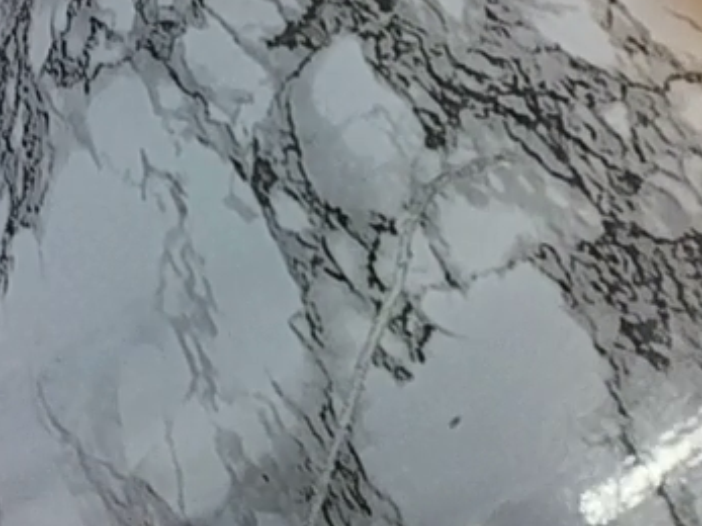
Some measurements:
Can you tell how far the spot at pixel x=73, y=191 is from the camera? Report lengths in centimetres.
14.2
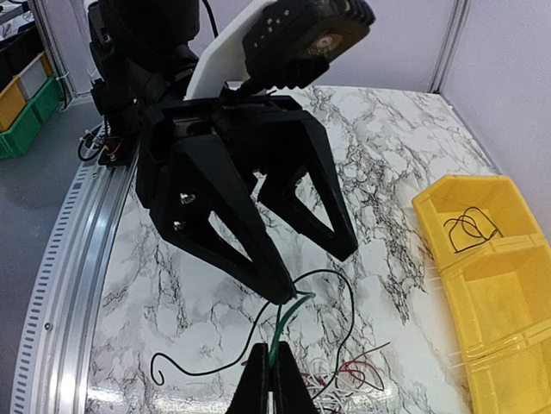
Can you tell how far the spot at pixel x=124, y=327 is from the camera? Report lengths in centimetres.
31.0
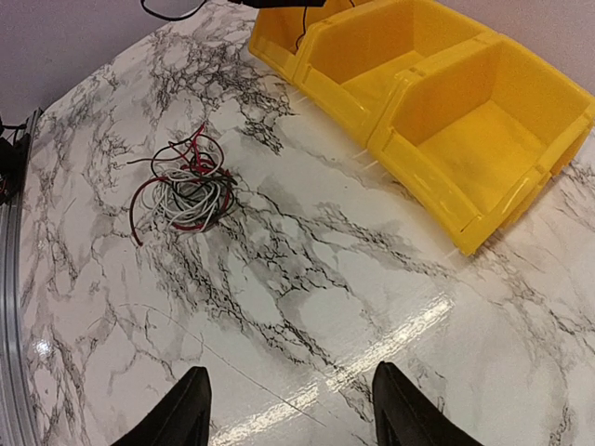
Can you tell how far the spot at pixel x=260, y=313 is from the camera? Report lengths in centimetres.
23.7
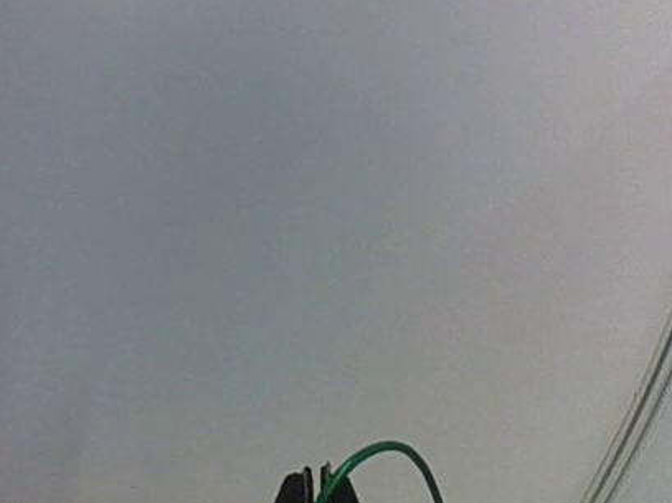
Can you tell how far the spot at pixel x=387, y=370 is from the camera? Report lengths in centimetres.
40.4
